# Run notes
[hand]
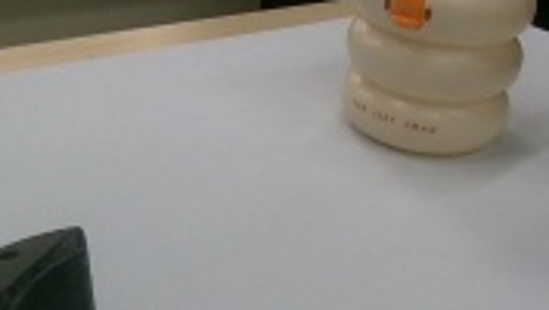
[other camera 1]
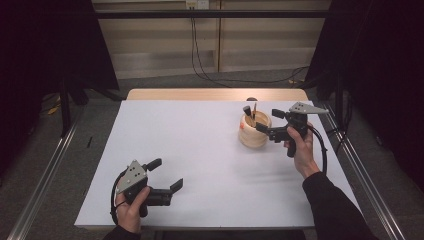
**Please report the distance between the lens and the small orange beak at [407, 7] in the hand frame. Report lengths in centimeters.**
34.2

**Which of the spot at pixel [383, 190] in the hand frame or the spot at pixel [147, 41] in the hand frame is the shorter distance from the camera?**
spot at pixel [383, 190] in the hand frame

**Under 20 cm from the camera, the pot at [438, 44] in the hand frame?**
no

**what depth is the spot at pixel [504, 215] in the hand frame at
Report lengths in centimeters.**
33.0

